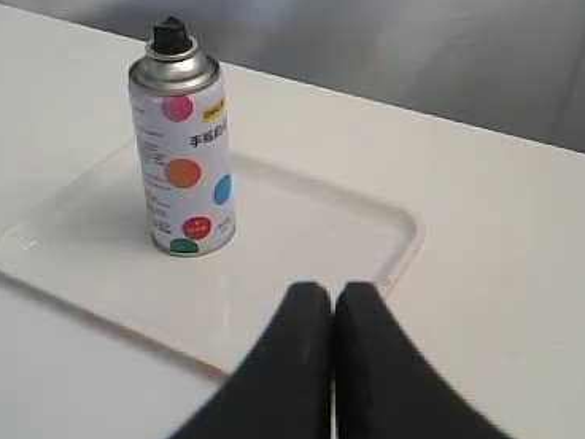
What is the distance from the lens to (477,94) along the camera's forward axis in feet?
2.842

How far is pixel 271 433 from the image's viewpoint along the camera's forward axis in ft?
0.249

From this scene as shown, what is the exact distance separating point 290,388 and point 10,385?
42.1cm

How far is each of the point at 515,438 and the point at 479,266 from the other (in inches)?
5.49

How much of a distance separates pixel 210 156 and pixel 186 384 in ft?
0.455

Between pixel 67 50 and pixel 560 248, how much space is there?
520mm

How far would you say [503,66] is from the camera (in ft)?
2.744

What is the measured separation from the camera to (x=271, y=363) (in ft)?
0.299

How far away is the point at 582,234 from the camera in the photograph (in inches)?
22.77

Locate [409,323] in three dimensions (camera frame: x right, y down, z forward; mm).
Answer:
(75, 66, 505)

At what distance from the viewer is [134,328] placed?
496 mm

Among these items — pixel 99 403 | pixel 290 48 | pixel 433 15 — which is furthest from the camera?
pixel 290 48

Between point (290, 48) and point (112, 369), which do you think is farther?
point (290, 48)

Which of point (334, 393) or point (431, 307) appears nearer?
point (334, 393)

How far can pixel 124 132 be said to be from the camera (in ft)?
2.224

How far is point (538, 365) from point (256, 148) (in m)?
0.294

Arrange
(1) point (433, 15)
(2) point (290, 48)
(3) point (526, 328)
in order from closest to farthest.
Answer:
(3) point (526, 328) < (1) point (433, 15) < (2) point (290, 48)

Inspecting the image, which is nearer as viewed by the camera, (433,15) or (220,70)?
(220,70)

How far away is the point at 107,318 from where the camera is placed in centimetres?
50.3

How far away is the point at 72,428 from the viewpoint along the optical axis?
444 millimetres

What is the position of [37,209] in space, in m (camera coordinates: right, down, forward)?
(-0.187, -0.008, 0.586)

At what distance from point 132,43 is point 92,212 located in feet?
0.933

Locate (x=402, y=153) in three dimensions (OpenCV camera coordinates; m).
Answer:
(0.094, -0.056, 0.657)
